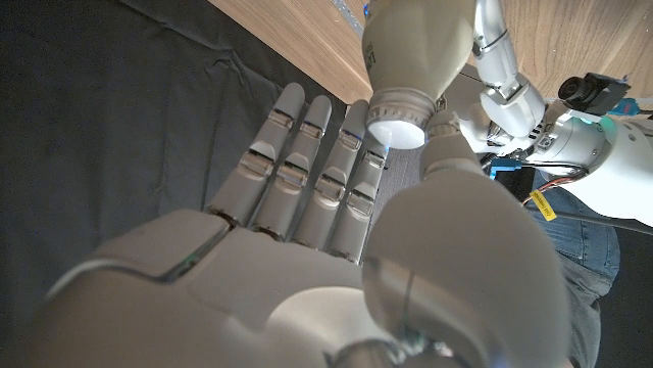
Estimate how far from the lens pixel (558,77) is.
roughly 42.4 centimetres

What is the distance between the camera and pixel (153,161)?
roughly 43.0 centimetres

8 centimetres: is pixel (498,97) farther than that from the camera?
yes

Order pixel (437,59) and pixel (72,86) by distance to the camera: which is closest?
pixel (437,59)

